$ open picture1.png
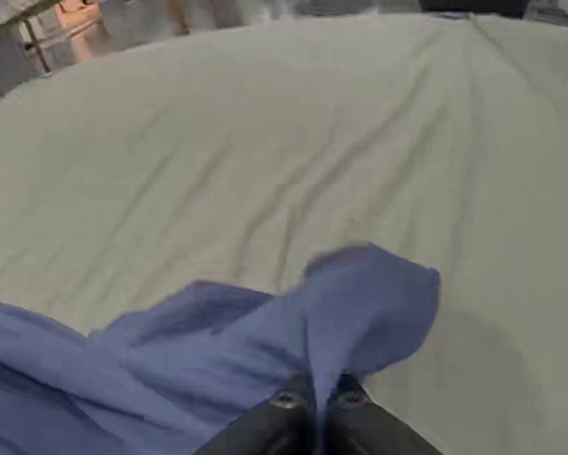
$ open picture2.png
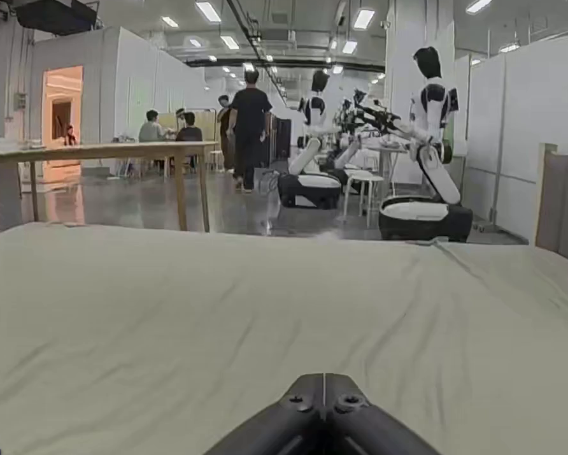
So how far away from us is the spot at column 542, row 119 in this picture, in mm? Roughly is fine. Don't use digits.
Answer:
two thousand three hundred forty-one millimetres
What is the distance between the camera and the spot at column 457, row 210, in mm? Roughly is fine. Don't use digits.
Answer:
two thousand four hundred twenty-seven millimetres
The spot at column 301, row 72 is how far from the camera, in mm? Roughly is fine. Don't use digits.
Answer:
seven thousand five hundred seventy-four millimetres
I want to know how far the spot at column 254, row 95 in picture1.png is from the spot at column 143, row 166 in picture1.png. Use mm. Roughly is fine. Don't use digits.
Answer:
two hundred eight millimetres
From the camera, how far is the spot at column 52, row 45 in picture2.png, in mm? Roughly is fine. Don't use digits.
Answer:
six thousand one hundred millimetres
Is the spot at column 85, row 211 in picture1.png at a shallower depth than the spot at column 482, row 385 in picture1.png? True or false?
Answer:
false
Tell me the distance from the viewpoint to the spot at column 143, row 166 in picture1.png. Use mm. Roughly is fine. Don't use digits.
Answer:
four hundred fifty-eight millimetres
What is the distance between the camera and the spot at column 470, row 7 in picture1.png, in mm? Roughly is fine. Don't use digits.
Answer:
one thousand six hundred eighty-five millimetres
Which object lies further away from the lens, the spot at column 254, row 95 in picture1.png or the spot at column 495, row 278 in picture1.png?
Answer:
the spot at column 254, row 95 in picture1.png
